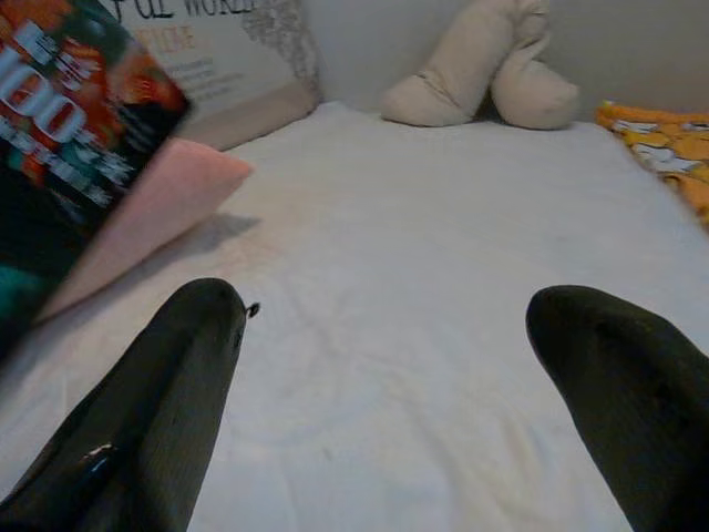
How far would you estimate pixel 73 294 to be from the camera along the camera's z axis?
411 millimetres

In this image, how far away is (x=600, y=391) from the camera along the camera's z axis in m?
0.079

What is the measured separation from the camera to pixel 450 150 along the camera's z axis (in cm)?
91.7

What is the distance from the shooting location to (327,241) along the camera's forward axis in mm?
571

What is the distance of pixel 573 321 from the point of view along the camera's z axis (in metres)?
0.085

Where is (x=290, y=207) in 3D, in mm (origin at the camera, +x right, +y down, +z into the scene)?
(-91, -82, 669)

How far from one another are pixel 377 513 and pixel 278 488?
0.061 meters

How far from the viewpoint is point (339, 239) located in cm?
57.4

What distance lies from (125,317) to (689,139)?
3.546 ft

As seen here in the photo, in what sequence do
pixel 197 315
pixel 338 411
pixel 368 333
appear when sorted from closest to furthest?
1. pixel 197 315
2. pixel 338 411
3. pixel 368 333

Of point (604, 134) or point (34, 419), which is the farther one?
point (604, 134)

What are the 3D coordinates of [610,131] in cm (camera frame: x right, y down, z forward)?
(59.8, -30.5, 104.0)

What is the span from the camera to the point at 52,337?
0.394 m

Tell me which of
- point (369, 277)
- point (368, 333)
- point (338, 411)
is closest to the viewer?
point (338, 411)

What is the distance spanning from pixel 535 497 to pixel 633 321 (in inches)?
9.37

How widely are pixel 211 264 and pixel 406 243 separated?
0.234m

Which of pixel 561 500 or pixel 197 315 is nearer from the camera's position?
pixel 197 315

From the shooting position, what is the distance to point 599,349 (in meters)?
0.078

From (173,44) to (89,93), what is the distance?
0.695 metres

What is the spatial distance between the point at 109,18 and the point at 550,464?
37.3 centimetres

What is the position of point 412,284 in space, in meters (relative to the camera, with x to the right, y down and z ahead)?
(0.063, 0.022, 0.478)

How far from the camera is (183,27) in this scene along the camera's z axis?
876 millimetres

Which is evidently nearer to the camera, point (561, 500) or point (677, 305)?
point (561, 500)
